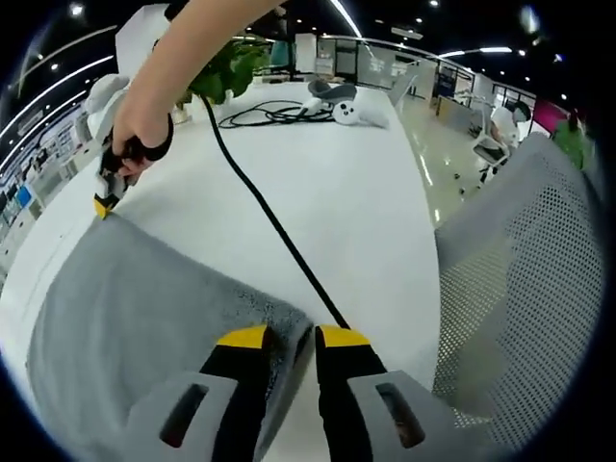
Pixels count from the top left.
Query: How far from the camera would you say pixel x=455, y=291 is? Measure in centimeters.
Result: 13.9
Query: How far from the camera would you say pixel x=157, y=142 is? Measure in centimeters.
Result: 14.6
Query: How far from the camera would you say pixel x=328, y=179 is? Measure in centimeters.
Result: 25.2
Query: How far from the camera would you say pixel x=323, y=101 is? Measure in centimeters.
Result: 51.6
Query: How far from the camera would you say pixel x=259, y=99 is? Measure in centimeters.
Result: 68.4
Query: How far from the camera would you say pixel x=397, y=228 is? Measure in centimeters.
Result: 19.3
